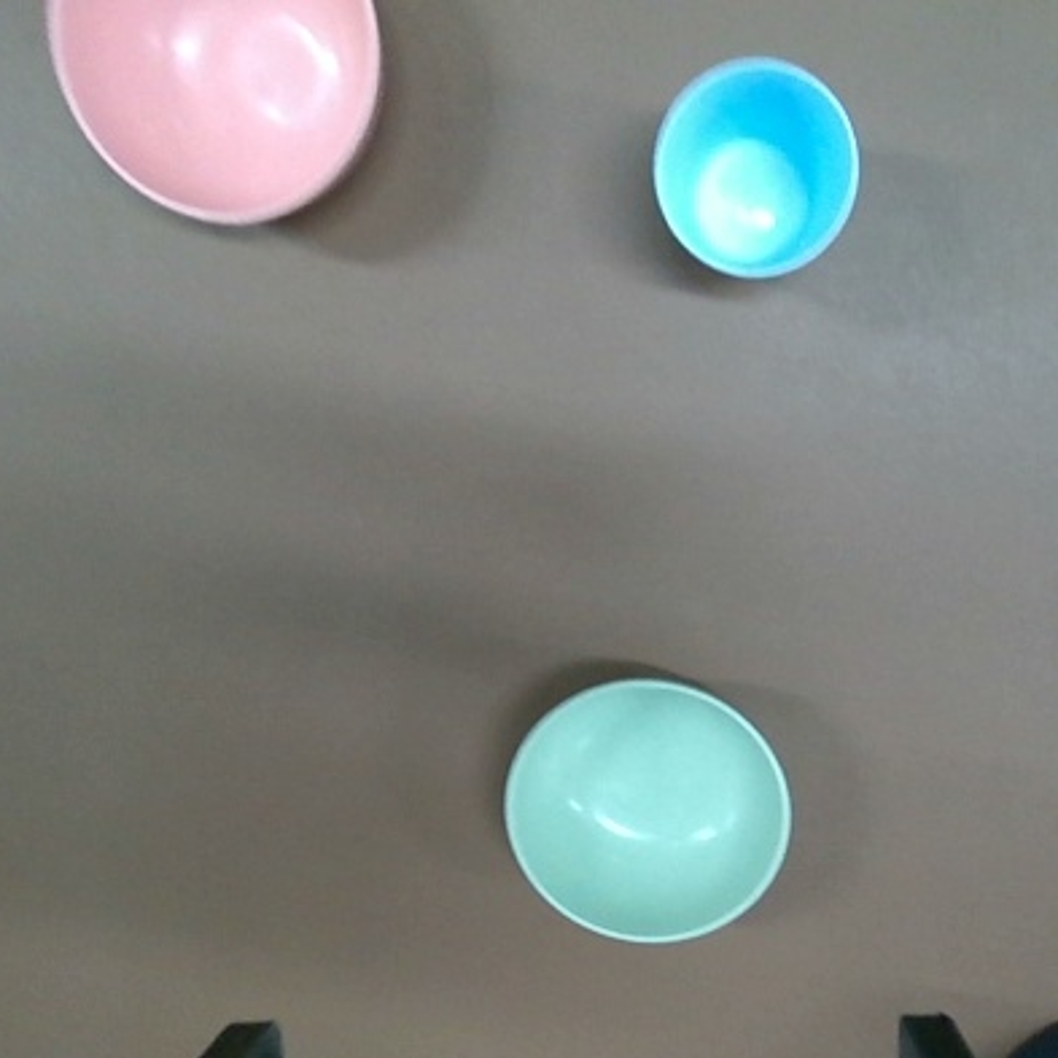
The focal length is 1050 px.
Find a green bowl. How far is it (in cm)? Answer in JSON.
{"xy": [647, 795], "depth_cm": 54.2}
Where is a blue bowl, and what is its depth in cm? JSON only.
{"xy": [755, 168], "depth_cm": 46.4}
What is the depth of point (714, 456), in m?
0.50
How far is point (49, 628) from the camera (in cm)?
54.4
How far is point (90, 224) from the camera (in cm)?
49.0
